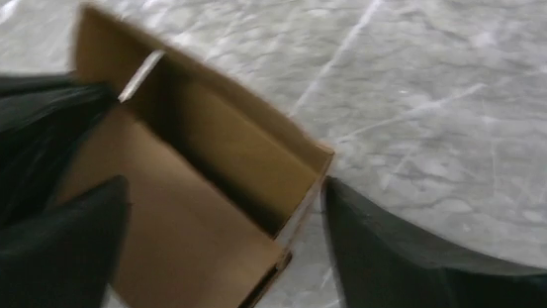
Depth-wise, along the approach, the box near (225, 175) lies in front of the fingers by 3cm.
